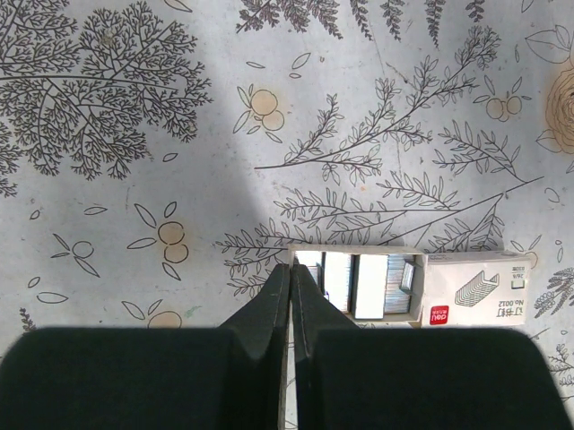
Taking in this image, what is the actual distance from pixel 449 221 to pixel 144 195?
0.428 feet

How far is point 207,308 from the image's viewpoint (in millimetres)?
155

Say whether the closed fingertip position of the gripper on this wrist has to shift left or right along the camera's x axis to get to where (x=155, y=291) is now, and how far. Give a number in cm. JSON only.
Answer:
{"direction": "left", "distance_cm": 5.3}

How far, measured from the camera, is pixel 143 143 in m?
0.142

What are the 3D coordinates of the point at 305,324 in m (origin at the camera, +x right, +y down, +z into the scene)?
(0.004, 0.024, 0.085)

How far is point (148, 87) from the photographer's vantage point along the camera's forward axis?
5.49 inches

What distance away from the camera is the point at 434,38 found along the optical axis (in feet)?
0.526

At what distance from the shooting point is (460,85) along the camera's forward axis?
0.166 m

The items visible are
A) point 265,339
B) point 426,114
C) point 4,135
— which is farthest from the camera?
point 426,114

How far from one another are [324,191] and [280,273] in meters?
0.045

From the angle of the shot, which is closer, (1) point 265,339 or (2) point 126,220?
(1) point 265,339

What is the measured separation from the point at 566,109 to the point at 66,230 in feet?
0.734

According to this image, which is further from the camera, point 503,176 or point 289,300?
point 503,176

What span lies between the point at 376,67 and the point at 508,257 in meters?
0.100

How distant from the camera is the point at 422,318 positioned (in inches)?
6.18

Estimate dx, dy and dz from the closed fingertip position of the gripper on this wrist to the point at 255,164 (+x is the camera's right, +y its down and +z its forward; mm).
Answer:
(-15, -40, 2)

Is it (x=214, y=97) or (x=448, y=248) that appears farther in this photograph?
(x=448, y=248)

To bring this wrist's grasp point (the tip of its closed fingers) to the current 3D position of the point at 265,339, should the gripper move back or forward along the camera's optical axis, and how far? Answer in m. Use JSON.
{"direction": "back", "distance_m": 0.073}

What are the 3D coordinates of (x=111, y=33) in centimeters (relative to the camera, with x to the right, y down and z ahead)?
(-6.0, -6.3, 13.5)

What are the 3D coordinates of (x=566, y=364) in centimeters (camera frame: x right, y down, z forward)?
(15.1, 8.1, 20.1)

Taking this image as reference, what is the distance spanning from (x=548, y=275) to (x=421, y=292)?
0.086 metres

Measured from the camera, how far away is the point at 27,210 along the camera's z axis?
13.6cm

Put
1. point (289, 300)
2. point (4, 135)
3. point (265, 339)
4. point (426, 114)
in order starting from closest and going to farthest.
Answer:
point (265, 339)
point (289, 300)
point (4, 135)
point (426, 114)

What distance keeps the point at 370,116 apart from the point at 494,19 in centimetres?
7.2

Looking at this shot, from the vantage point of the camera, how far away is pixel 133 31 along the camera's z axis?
136 millimetres

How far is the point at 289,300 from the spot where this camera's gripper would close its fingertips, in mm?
41

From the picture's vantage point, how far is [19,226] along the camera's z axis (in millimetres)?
137
